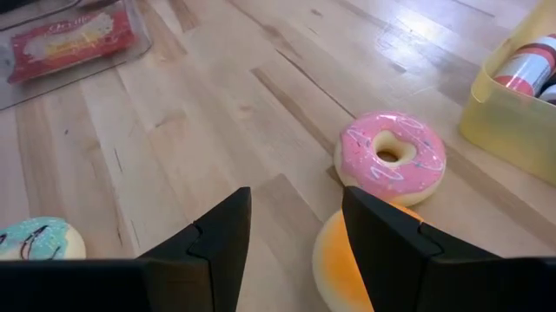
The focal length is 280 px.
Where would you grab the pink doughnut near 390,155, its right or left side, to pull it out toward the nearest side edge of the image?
Right.
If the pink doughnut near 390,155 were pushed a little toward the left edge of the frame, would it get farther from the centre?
No.
